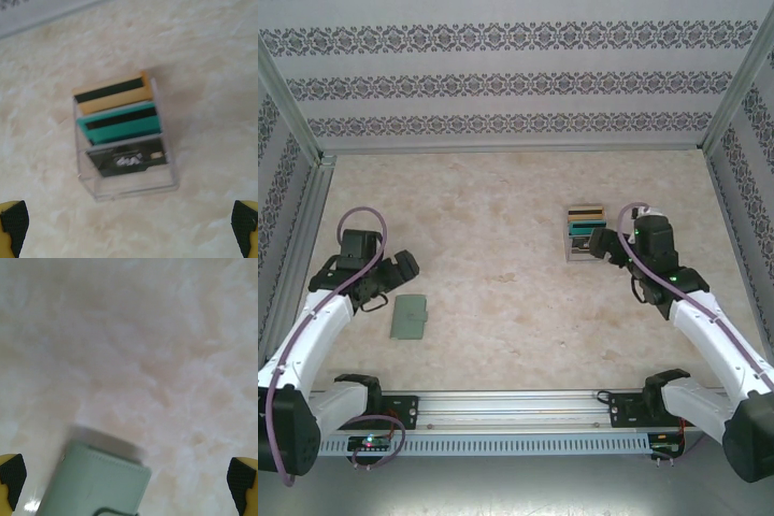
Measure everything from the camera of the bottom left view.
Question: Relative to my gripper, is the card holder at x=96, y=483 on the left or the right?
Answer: Left

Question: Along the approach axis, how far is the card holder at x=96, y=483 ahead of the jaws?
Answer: Approx. 0.048 m

